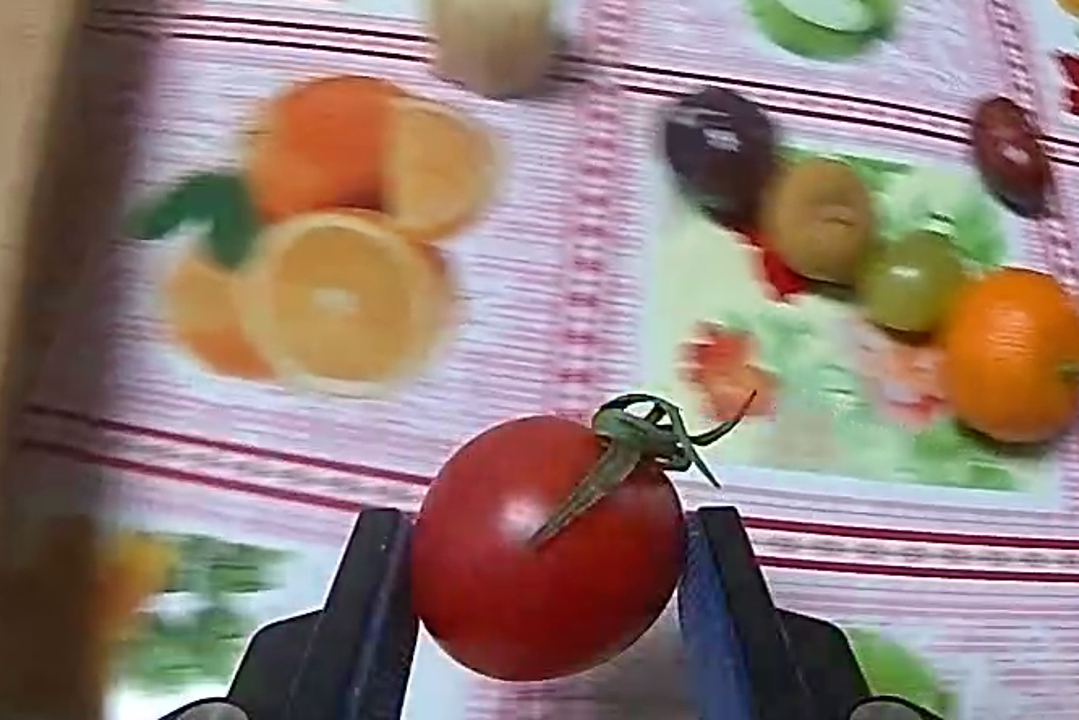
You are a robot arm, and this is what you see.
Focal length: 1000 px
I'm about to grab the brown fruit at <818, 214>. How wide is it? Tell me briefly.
Best guess: 2.5 cm.
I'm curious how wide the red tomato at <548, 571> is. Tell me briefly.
Probably around 3.1 cm.
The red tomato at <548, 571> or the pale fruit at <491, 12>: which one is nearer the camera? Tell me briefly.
The red tomato, by the look of it.
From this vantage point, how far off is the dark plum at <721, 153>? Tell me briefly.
Depth: 21.8 cm.
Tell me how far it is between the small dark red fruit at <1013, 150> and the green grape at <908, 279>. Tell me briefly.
Around 5.9 cm, point to point.
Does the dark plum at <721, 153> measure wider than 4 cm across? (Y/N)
N
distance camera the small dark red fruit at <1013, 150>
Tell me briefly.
Around 23.3 cm.
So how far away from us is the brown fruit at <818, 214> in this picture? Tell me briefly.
Roughly 20.7 cm from the viewpoint.
